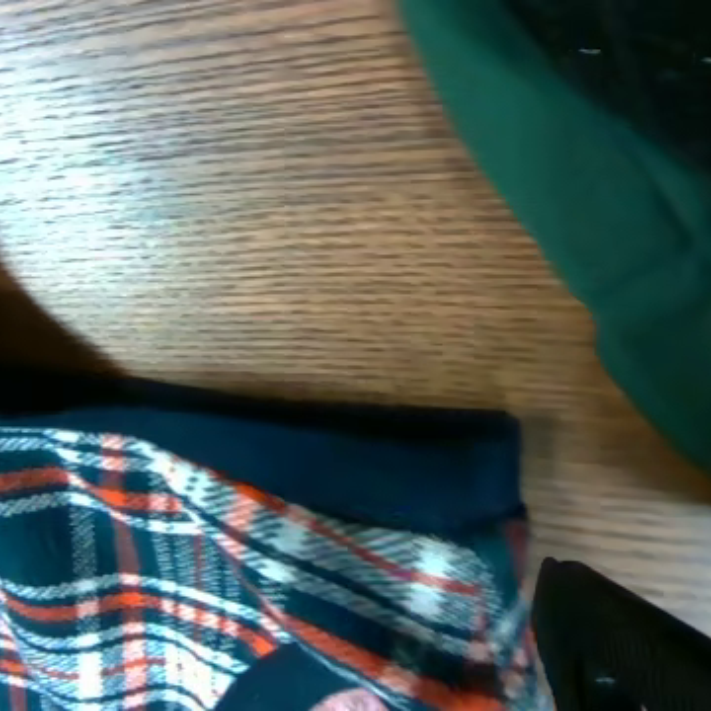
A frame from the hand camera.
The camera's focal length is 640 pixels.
I need to line up with the plaid cloth at (147, 516). How far sideways?
(A) right: 31 mm
(B) left: 31 mm
B
If the hand keeps moving straight where it points, how far until the fingertips are level with the plaid cloth at (147, 516)?
(A) 50 mm
(B) 96 mm
A
Up-down offset from the TCP line to the green fabric at (680, 297), per the wrist camera?
(A) up: 36 mm
(B) down: 36 mm
A
Gripper needs to go left or right to reach the green fabric at (680, 297)?
(A) right
(B) left
A
